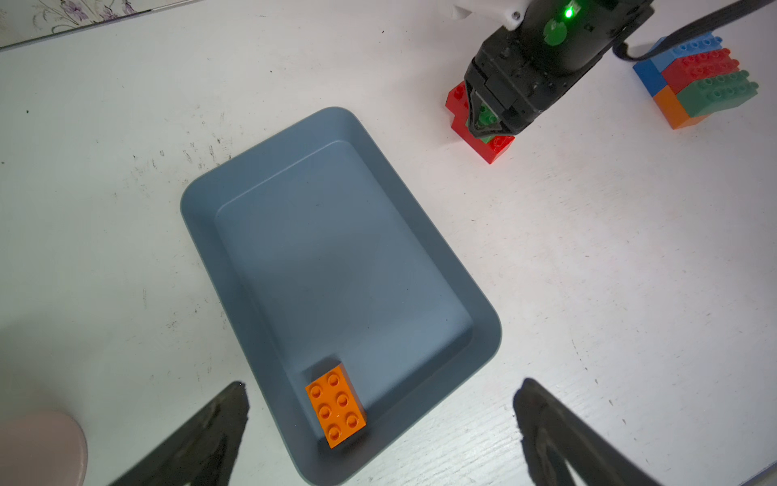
### remaining gripper advance to the tray @ (485, 324)? A rough figure will do. Tell me briefly.
125mm ahead.

### How far forward until the jaws are level with the orange brick @ (335, 406)? A rough figure will do. Tell me briefly.
Roughly 77mm ahead of the tips.

### How much left-right adjustment before the fingers are lined up with the orange brick @ (335, 406)? A rough figure will do. Tell me briefly.
My estimate is 39mm to the left.

### Does the tray @ (485, 324) lie on the left-hand or right-hand side of the gripper? Tell me briefly.
Easy: right.

### Vertically, in the tool's frame, how far is it from the tool tip's line to the orange brick @ (335, 406)? A rough figure will do. Tell me briefly.
Looks like 124mm down.

